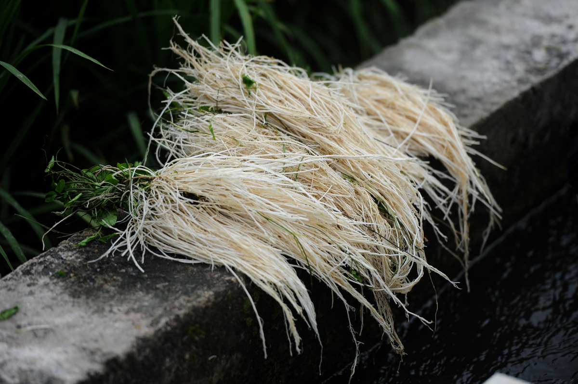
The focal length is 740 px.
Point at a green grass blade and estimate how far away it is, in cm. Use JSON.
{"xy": [58, 57], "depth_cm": 89.5}
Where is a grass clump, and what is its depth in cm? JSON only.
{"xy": [292, 180], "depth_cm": 73.6}
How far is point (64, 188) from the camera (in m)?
0.74
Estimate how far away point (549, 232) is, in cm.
109.9
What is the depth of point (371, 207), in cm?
75.9
